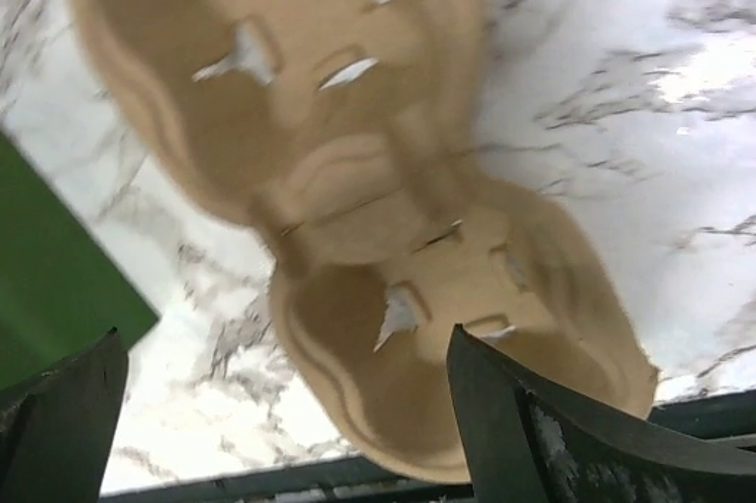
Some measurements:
> How far must the arm move sideways so the gripper is aligned with the brown pulp cup carrier, in cm?
Right 0.2cm.
> would 4cm of forward travel leave the gripper short of the brown pulp cup carrier
Yes.
